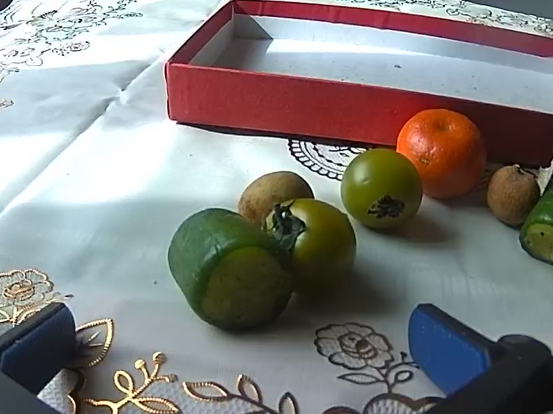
Which piece, right or left, would the small brown fruit @ (511, 190) land in if the picture were sliced top to bottom at a point between the small brown fruit @ (511, 190) and the round green fruit @ (383, 187)?

Right.

After a horizontal flip (left swapped with right), which half of the image would the orange @ (443, 141) be in, left or right?

Left.

The arm sets a ruler down so it separates the round green fruit @ (383, 187) from the small brown fruit @ (511, 190). Which side of the ruler is the small brown fruit @ (511, 190) on in the image, right or left?

Right.

